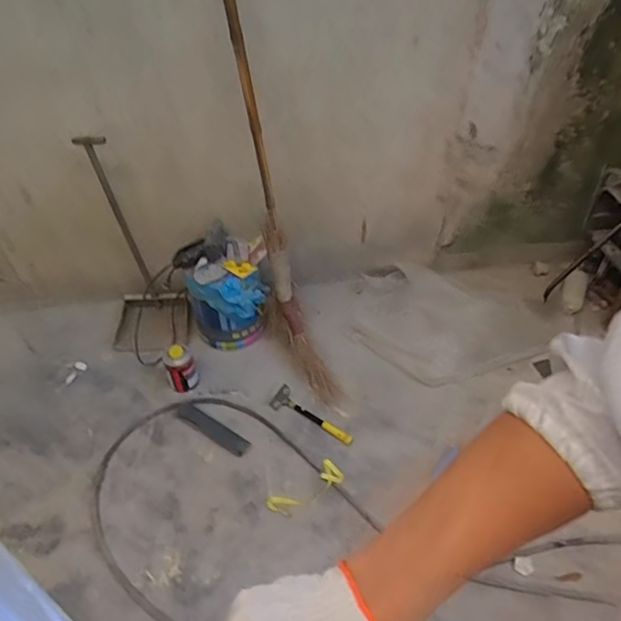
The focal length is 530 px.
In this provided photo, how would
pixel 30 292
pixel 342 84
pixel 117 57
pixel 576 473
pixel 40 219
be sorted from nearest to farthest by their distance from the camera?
pixel 576 473 → pixel 117 57 → pixel 342 84 → pixel 40 219 → pixel 30 292

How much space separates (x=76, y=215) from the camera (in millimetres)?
1863

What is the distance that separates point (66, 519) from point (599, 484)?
1540 mm

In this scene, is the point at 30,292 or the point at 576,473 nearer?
the point at 576,473

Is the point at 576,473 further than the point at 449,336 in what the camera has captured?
No

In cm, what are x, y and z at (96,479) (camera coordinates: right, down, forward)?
(-64.5, 51.0, 158.9)

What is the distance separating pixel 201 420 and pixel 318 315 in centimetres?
59.9

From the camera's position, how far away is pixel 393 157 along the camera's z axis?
1.867 metres

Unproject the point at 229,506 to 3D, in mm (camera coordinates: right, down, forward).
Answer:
(-234, 568, 1529)

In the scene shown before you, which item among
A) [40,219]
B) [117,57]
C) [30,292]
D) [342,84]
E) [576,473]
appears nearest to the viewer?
[576,473]

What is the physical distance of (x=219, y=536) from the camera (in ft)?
4.837

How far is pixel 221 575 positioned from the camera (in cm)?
139.6

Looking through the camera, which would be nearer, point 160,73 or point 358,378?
point 160,73

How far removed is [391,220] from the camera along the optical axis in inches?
80.10

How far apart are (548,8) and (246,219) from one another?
1.143 metres

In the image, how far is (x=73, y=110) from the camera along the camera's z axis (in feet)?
5.260

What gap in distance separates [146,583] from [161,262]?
1.075 m

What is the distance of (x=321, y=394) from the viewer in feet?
5.818

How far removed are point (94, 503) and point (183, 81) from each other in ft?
4.131

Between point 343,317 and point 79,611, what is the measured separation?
1199 mm

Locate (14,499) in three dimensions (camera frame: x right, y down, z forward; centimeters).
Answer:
(-87.6, 55.8, 156.1)

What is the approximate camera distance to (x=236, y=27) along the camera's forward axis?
1418mm

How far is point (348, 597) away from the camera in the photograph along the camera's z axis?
0.329m
